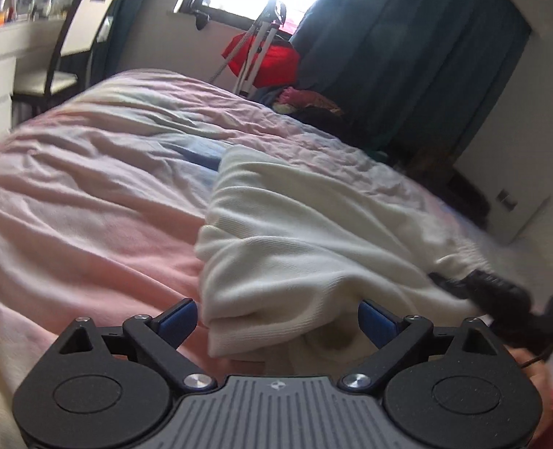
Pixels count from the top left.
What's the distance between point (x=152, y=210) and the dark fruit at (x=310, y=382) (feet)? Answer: There isn't a dark fruit in this view.
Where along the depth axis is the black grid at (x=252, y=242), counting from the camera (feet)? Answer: I can't see the black grid here.
how far away is point (x=466, y=195) from the camera in this shot
Use feet. Answer: 5.4 ft
What is the depth value of point (x=498, y=119) (feet)? Answer: 5.0 ft
